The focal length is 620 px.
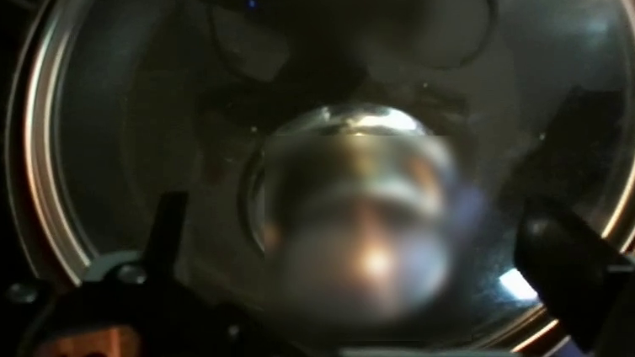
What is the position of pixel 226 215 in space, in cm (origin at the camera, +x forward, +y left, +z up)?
(20.2, 3.0, -1.2)

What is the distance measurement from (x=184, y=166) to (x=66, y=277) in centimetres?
5.1

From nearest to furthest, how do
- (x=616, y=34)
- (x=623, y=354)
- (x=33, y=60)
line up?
(x=623, y=354) → (x=33, y=60) → (x=616, y=34)

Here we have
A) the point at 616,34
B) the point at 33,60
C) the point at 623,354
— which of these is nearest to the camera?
the point at 623,354

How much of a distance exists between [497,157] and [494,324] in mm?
62

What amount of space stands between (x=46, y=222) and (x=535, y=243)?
137 mm

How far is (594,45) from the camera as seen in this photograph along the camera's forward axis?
189mm

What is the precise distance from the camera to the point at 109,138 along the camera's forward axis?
0.187 m

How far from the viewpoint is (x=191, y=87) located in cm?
18.7

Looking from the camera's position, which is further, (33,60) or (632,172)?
(632,172)

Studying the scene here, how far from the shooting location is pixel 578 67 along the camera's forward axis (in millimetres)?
195

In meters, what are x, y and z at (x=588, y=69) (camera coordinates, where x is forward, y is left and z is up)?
(0.194, -0.079, 0.033)

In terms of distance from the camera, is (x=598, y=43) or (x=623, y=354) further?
(x=598, y=43)

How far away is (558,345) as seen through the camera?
230 millimetres

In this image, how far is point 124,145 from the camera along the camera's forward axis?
0.624ft

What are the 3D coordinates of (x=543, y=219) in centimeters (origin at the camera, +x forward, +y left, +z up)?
(15.6, -5.3, -1.0)

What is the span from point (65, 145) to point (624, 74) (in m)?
0.167

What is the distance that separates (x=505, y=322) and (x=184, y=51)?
14.6 cm

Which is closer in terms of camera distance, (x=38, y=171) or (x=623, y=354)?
(x=623, y=354)

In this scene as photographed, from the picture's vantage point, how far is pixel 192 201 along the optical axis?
0.656 feet

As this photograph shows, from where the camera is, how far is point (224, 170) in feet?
0.652

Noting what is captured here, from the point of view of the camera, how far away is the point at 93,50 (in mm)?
170
